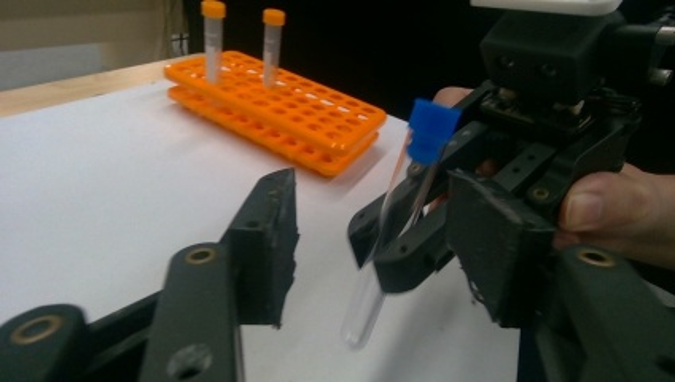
[request] Which is closer to the camera if you compare the blue-capped tube at pixel column 435, row 118 and the orange tube rack at pixel column 301, row 118?
A: the blue-capped tube
B: the orange tube rack
[reply] A
[request] Quick question, how long is the orange tube rack at pixel column 301, row 118?
A: 413 millimetres
B: 246 millimetres
C: 147 millimetres
D: 88 millimetres
[reply] B
